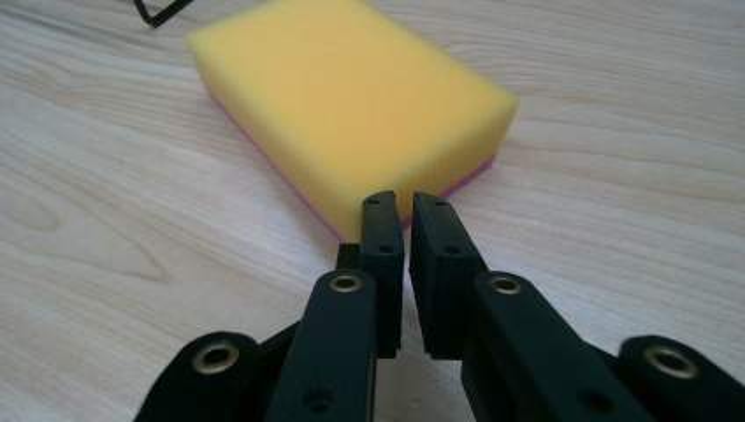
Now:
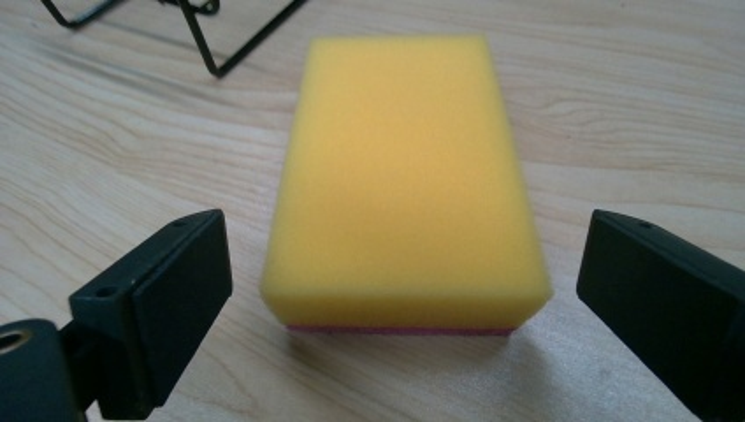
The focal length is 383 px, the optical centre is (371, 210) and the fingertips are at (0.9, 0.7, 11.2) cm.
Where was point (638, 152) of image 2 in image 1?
[516, 82]
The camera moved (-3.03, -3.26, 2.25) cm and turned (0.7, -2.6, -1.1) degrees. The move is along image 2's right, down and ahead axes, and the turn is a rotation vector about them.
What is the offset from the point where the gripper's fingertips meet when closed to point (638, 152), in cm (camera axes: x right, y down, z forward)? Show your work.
In image 1: (516, 82)
Lens distortion: small
Without the rotation = (516, 82) rotated by (-0.7, 2.6, 1.1) degrees = (538, 88)
Shift in x = 538 - 638 = -100 px
Pixels from centre = 538 - 371 = 167 px
Depth = (focal length * move right - pixels from centre * move ahead) / shift = (383 * (-3.03) - 167 * 2.25) / (-100) = (-1160.49 - 375.75) / (-100) = -1536.24 / (-100) = 15.4 cm
Right of the camera = (x - centre x) * depth / focal length = (638 - 371) * 15.4 / 383 = 10.7 cm
Down from the camera = (y - centre y) * depth / focal length = (152 - 210) * 15.4 / 383 = -2.3 cm
From the fingertips = (right, down, depth) - fingertips = (10.7, -2.3, 15.4) - (0.9, 0.7, 11.2) = (9.8, -3.0, 4.2) cm
Between the fingers? no
